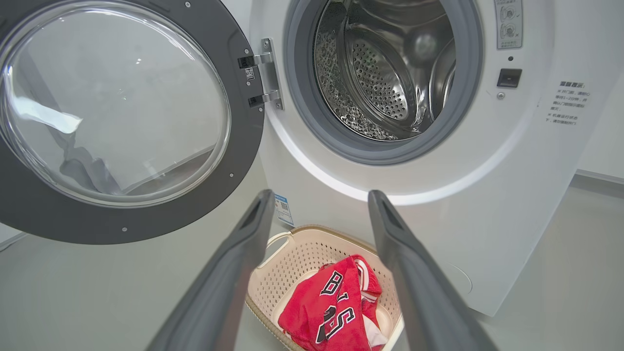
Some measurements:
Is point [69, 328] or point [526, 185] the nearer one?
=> The nearer one is point [526, 185].
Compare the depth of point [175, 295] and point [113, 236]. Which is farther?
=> Point [175, 295], it's more distant.
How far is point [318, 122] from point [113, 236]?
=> It's about 397 millimetres.
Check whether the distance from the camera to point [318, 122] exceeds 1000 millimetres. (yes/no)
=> no
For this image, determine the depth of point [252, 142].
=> I'd say 475 millimetres.
